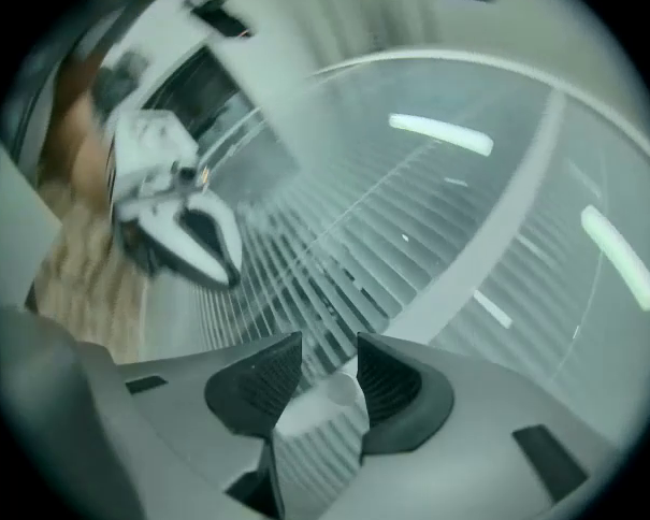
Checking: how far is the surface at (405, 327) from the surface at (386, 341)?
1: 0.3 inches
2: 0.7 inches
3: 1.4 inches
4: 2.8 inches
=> 4
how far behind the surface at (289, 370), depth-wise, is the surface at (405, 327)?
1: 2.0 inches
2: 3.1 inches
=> 1
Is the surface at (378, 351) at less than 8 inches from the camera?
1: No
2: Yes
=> 2
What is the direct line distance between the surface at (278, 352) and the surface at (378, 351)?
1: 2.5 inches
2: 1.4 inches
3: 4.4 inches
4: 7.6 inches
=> 1
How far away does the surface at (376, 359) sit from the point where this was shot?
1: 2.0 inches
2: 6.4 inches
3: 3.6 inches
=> 3
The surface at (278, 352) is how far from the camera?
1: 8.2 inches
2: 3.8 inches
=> 2
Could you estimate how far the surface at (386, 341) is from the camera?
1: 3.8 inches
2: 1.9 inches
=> 1
